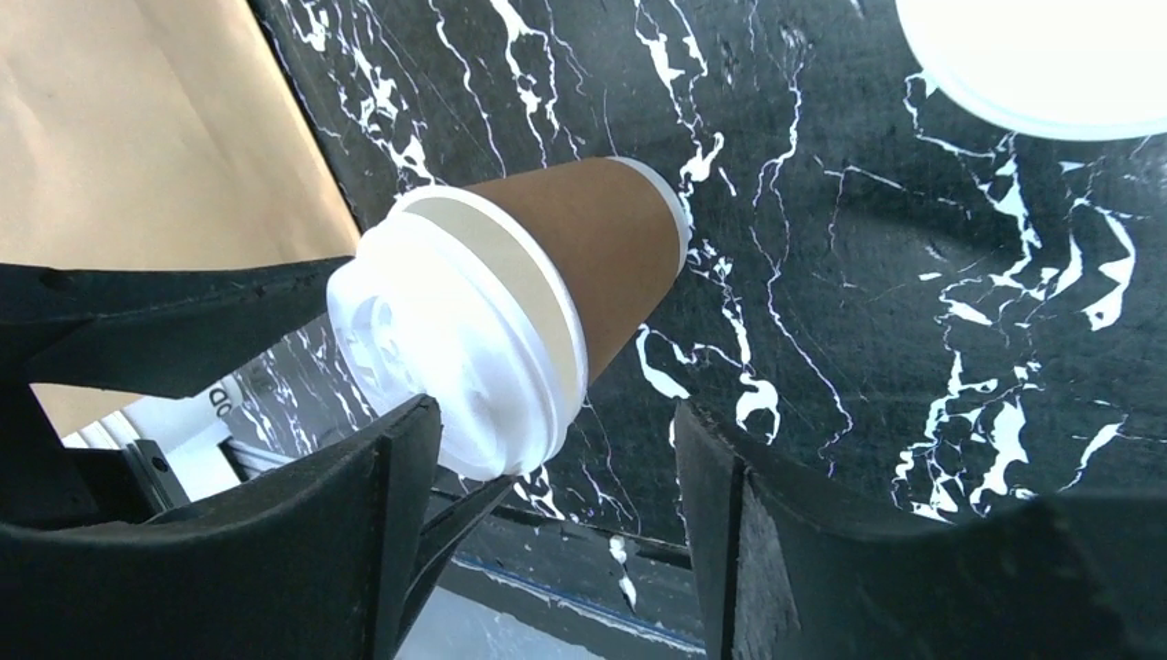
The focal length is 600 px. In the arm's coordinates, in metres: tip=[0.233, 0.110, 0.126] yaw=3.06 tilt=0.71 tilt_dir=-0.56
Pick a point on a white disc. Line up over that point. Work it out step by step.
White disc: at (1032, 55)
Going straight down, the gripper lands at: (742, 253)
Error right in the picture ≈ 0.070 m
Error up in the picture ≈ 0.079 m
Picture right, in the arm's axes = (cos(yaw), sin(yaw)) = (cos(3.06), sin(3.06)) = (-0.997, 0.082)
Picture up, in the arm's axes = (-sin(yaw), cos(yaw)) = (-0.082, -0.997)
Move = error right × picture right + error up × picture up = 0.070 × (-0.997, 0.082) + 0.079 × (-0.082, -0.997) = (-0.076, -0.073) m
New position = tip + move = (0.233, 0.110) + (-0.076, -0.073) = (0.157, 0.037) m
Length of the move = √((-0.076)² + (-0.073)²) = 0.105 m
Lined up before moving (within 0.02 m)? 0.105 ≥ 0.02, so no
